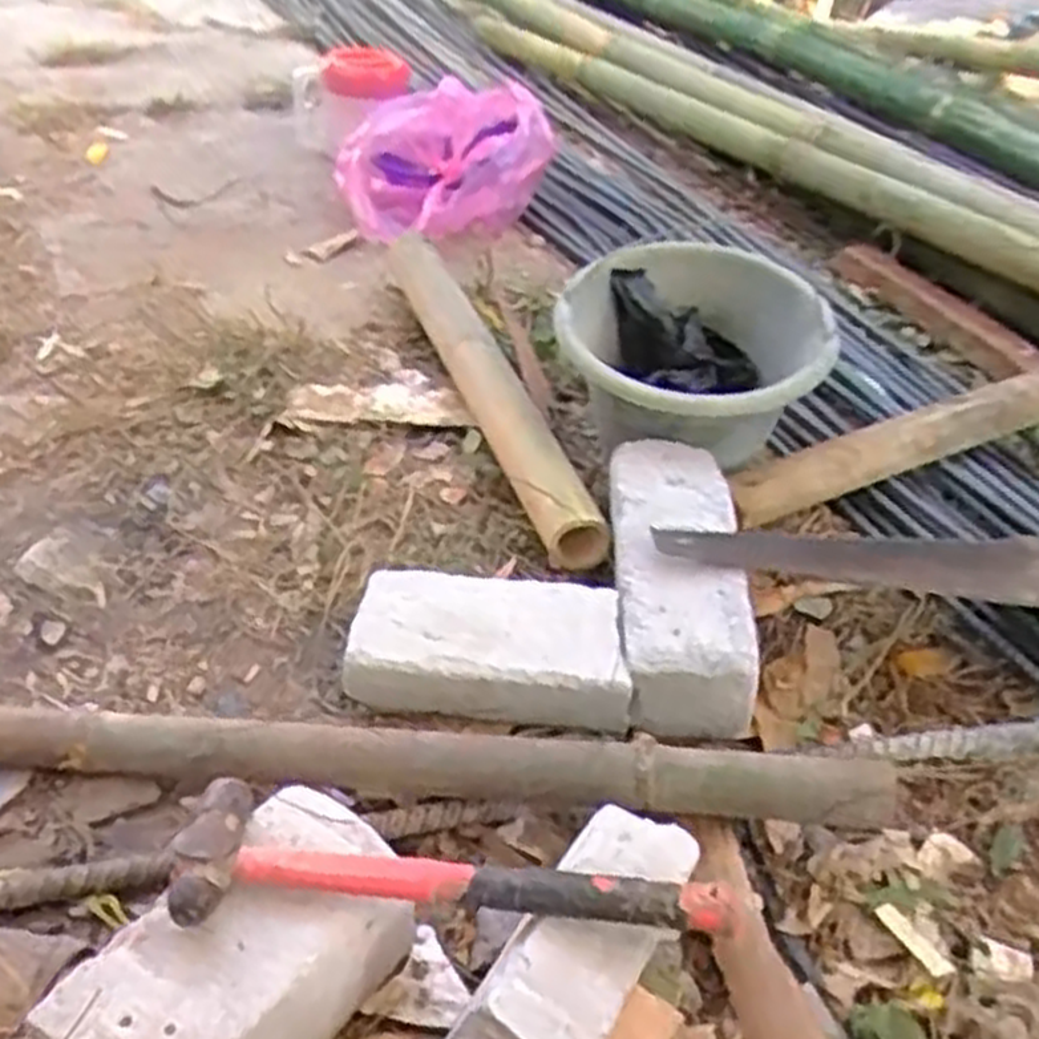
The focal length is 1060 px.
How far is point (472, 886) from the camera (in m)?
0.600
